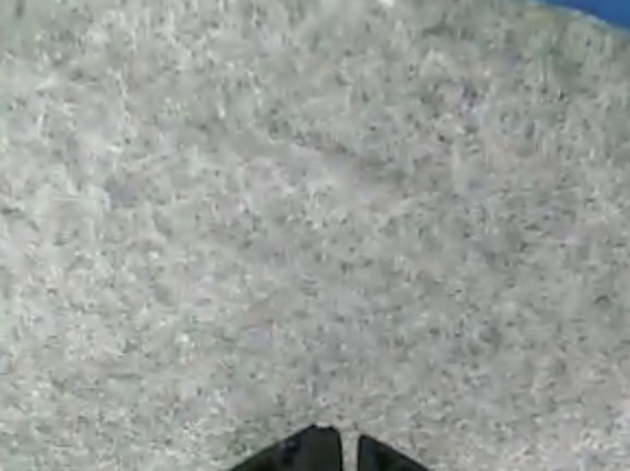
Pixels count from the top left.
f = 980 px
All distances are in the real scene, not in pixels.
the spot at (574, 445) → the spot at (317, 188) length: 3 in
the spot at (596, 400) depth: 8 in
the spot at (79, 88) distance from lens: 7 in
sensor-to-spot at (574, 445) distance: 8 in
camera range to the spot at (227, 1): 7 in
